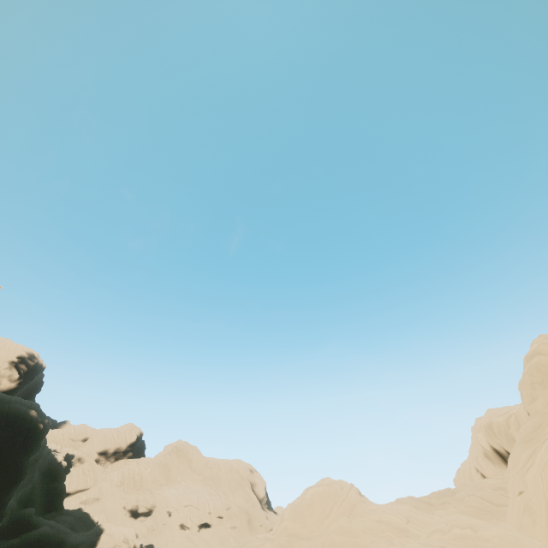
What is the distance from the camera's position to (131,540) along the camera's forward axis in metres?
35.9

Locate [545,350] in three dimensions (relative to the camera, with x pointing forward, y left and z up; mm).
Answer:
(21984, -21744, -6149)

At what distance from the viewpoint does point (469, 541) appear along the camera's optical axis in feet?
38.2

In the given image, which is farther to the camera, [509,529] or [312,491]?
[312,491]

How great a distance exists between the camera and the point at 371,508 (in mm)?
19250

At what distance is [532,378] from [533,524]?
1059cm

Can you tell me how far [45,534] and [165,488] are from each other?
155 ft

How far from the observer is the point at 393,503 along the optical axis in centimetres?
2325

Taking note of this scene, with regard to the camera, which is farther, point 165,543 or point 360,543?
point 165,543

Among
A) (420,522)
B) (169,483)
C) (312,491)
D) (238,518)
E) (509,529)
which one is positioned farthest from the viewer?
(169,483)

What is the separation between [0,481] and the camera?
2941 centimetres

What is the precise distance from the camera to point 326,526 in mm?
21375

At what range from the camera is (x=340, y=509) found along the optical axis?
21.4 metres

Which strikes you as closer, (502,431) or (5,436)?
(502,431)

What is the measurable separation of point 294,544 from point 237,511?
58.0m

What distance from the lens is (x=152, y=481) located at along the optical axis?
248 feet

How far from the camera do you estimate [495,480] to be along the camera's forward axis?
23.0 meters

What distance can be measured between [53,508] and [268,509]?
51.1m

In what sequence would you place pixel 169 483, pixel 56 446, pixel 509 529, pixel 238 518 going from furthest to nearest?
pixel 169 483 > pixel 238 518 > pixel 56 446 > pixel 509 529

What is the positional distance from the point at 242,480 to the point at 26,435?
57090 mm

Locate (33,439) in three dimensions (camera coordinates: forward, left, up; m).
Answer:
(35.09, 30.76, -21.22)

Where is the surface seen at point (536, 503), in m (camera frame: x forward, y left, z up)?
(13.89, -13.30, -11.61)

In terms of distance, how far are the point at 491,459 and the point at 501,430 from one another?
3894mm
